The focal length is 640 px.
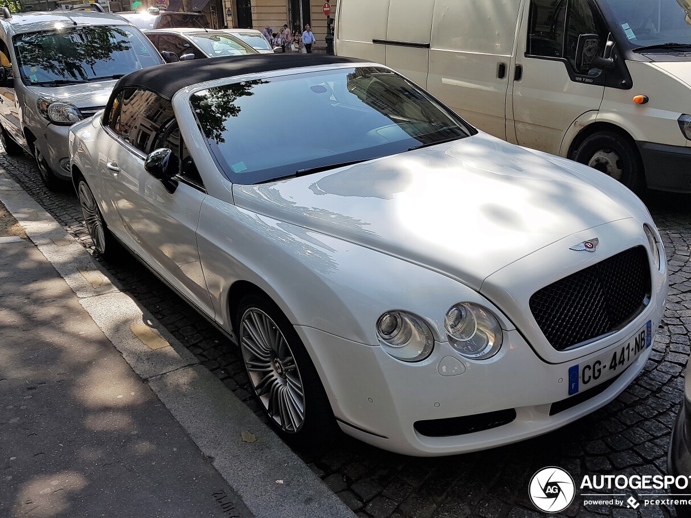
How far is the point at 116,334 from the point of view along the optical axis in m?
4.23

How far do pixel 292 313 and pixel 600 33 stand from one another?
15.3 feet

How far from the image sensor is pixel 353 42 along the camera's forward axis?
8759mm

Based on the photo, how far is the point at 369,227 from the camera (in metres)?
2.74

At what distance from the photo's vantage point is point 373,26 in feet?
27.3

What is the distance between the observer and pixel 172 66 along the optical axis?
4458mm

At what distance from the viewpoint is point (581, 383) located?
2.52 metres

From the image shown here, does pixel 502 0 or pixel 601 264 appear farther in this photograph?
pixel 502 0

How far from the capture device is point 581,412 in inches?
102

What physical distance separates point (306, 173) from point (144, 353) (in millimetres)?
1593

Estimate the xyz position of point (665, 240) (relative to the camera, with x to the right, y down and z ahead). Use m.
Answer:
(2.55, -0.15, 5.14)

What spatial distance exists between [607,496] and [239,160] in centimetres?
234

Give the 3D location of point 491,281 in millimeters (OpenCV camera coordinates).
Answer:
(546, 84, 2402)

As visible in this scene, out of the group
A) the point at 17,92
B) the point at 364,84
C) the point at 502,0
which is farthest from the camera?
the point at 17,92

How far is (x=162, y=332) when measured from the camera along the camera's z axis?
425 centimetres

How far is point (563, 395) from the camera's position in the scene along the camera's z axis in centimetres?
248

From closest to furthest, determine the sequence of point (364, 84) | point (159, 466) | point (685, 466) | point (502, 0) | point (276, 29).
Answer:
point (685, 466) → point (159, 466) → point (364, 84) → point (502, 0) → point (276, 29)

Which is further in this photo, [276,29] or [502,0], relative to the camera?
[276,29]

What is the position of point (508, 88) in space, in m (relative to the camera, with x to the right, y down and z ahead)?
(1.72, -1.79, 6.76)

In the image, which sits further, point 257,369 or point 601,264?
point 257,369

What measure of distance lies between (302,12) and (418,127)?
1239 inches

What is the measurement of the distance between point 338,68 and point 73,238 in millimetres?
3401

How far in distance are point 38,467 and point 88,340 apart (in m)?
1.30
